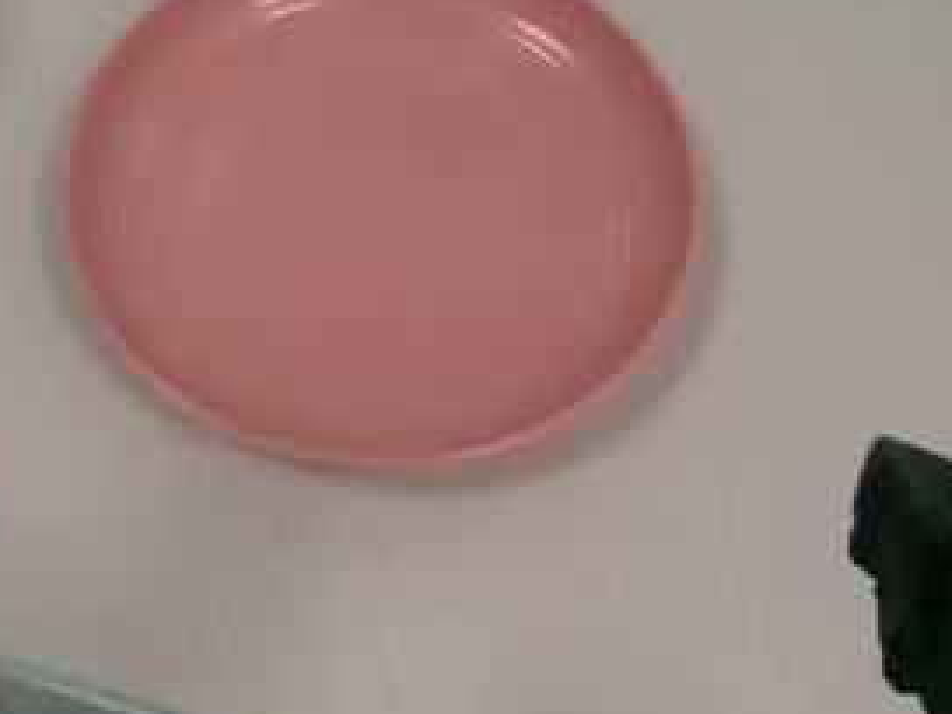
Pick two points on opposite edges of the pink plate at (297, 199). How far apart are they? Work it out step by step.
Real size ≈ 16.9 cm
Edges: (68, 199), (698, 199)
Apparent size = 698 − 68 = 630 px
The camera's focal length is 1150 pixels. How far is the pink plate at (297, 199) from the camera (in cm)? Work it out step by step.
Distance = focal length × real size ÷ apparent size = 1150 × 16.9 ÷ 630 = 30.8 cm
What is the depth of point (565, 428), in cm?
30.4
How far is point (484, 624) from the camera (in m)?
0.29
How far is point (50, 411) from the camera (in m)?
0.31
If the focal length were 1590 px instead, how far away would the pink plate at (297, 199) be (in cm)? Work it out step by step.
Distance = focal length × real size ÷ apparent size = 1590 × 16.9 ÷ 630 = 42.7 cm
